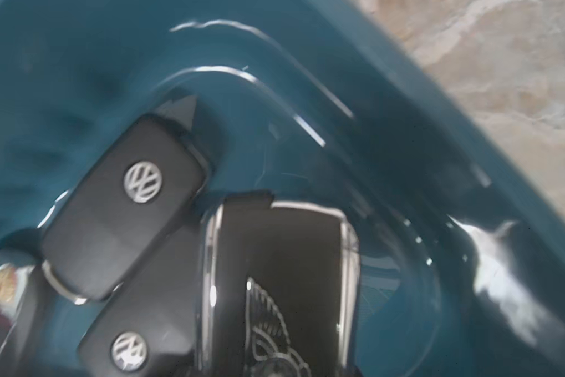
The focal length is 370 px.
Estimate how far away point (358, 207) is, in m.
0.141
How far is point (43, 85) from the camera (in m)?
0.112
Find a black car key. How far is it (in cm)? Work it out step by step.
Location: (279, 249)
Opposite edges: (199, 333), (350, 343)
Apparent size = sqrt((350 - 199)^2 + (343 - 333)^2) = 151 px
Actual size ≈ 3.5 cm
Depth = focal length * actual size / apparent size = 370 * 3.5 / 151 = 8.6 cm
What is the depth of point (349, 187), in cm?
14.1
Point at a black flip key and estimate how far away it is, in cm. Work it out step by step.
Location: (142, 184)
Opposite edges: (54, 286), (181, 142)
Apparent size = sqrt((181 - 54)^2 + (286 - 142)^2) = 192 px
Actual size ≈ 6.7 cm
Depth = focal length * actual size / apparent size = 370 * 6.7 / 192 = 12.9 cm
